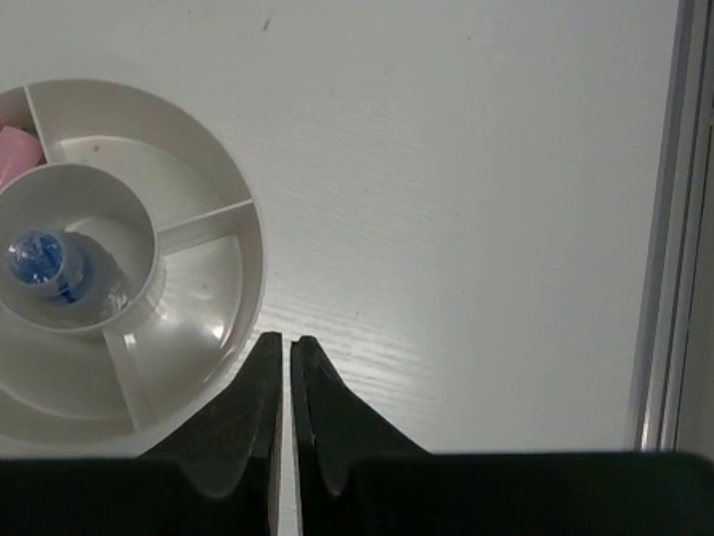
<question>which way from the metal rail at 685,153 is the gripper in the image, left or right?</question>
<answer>Left.</answer>
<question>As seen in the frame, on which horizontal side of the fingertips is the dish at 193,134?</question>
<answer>Left.</answer>
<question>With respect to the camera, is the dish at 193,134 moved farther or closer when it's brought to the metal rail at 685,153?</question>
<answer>Farther.</answer>
